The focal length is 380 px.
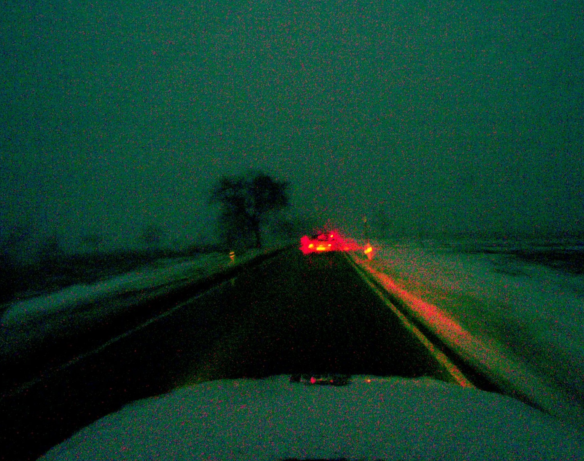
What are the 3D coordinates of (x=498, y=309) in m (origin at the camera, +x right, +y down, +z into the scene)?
(4.01, 1.50, 7.07)

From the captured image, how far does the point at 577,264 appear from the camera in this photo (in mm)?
14006

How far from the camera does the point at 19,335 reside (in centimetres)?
596

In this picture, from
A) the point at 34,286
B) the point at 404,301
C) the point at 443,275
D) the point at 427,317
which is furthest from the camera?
the point at 34,286

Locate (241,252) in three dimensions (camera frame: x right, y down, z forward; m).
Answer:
(-2.39, 1.06, 18.88)

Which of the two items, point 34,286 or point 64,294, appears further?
point 34,286

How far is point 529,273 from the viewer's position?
12.6m

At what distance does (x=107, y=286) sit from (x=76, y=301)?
15.1 feet

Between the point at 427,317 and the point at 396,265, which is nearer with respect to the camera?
the point at 427,317

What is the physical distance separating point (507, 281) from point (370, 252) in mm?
8131

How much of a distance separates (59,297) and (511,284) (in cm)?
1371

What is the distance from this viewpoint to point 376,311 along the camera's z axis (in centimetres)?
717

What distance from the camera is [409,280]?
1137 centimetres

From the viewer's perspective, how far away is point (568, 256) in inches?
679

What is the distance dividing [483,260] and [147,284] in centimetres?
1437

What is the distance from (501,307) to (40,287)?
1604 cm

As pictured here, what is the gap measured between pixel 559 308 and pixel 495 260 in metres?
10.5

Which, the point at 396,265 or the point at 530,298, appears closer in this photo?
the point at 530,298

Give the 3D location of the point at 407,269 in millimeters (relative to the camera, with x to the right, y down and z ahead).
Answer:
(4720, 1548, 15047)

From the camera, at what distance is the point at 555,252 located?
20.0 metres

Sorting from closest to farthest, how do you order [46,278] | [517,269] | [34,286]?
1. [517,269]
2. [34,286]
3. [46,278]

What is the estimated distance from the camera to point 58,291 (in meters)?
13.8

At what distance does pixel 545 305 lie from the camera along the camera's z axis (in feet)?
24.2
